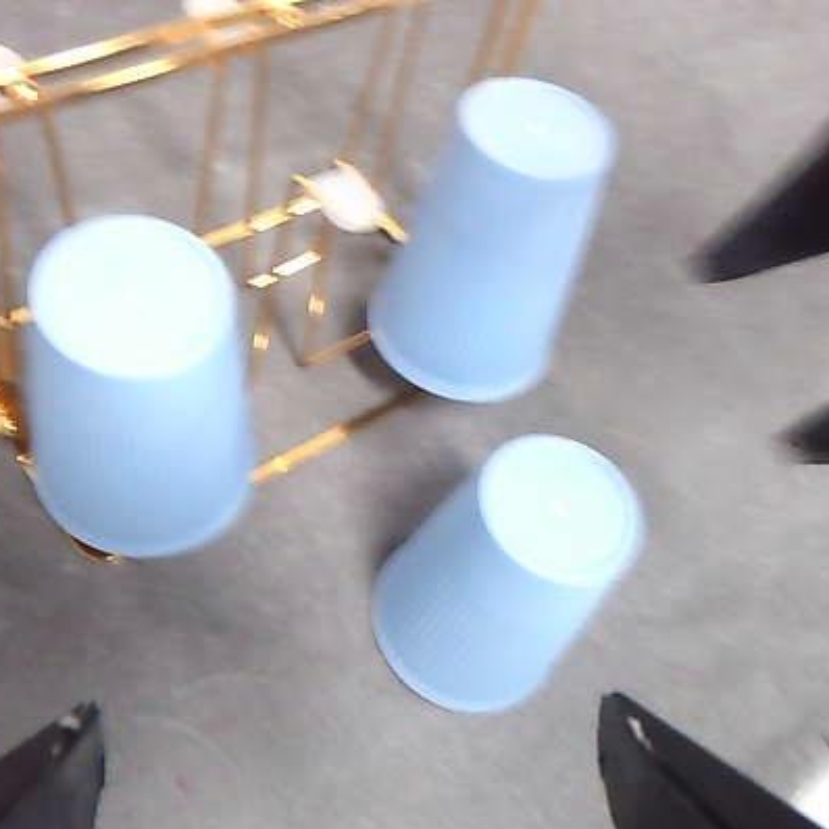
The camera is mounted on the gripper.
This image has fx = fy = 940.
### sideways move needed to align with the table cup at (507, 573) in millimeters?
The side-to-side move that centers the gripper on the table cup at (507, 573) is 49 millimetres right.

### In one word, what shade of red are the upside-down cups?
Blue

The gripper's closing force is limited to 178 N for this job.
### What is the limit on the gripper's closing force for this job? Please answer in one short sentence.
The closing force is limited to 178 N.

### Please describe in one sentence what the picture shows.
Three light blue cups stand upside down on a grey surface, with a gold-coloured wire structure beside them and dark gripper parts at the edges of the view.

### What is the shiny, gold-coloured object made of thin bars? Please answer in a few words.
A metal wire rack

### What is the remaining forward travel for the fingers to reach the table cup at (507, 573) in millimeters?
Looking down the gripper's axis, the fingertips are behind the table cup at (507, 573) by 174 millimetres.

